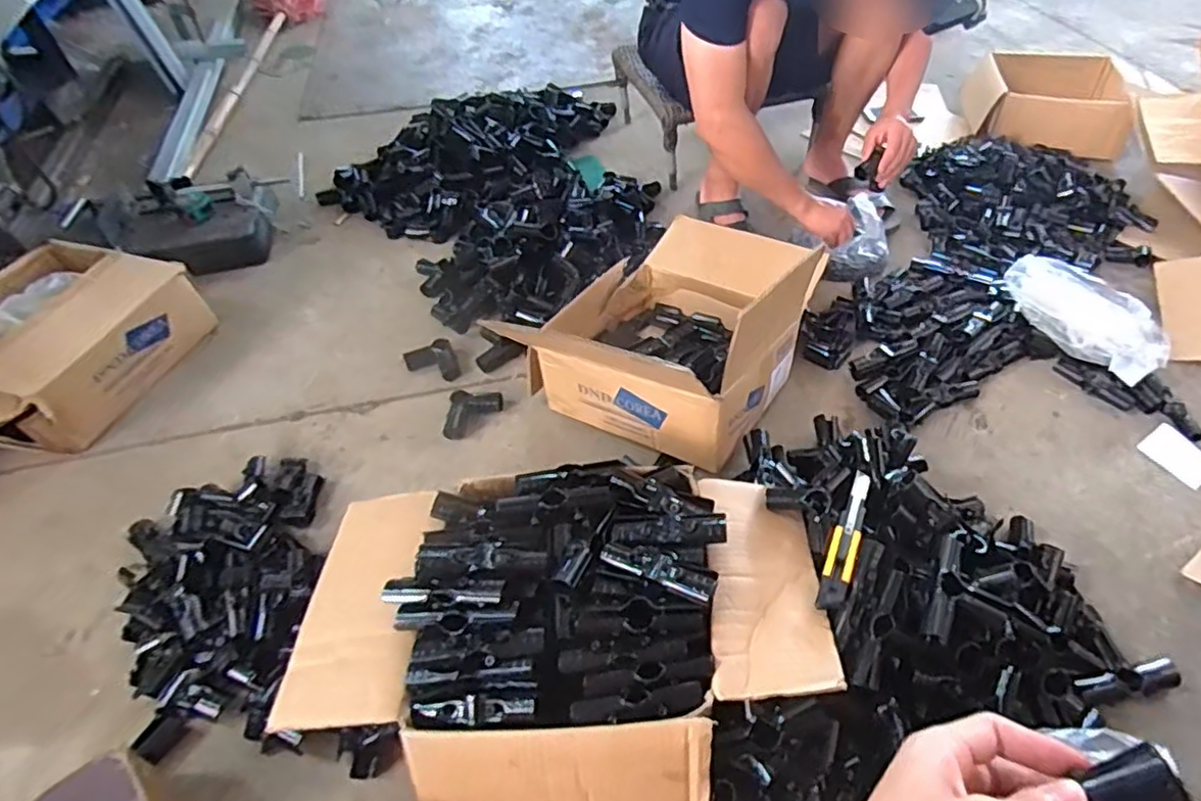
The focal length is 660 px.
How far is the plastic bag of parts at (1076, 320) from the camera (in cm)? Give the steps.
Edge pixels: (1004, 273), (1168, 361)
Actual size across the line of sight: about 32.7 cm
Size in pixels = sqrt((1168 - 1004)^2 + (361 - 273)^2) = 186 px
Distance = focal length * actual size / size in pixels = 660 * 32.7 / 186 = 116.0 cm
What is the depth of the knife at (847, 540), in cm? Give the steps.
Edge pixels: (859, 470), (829, 610)
Actual size across the line of sight: about 17.3 cm
Size in pixels = sqrt((859 - 829)^2 + (610 - 470)^2) = 143 px
Distance = focal length * actual size / size in pixels = 660 * 17.3 / 143 = 79.8 cm
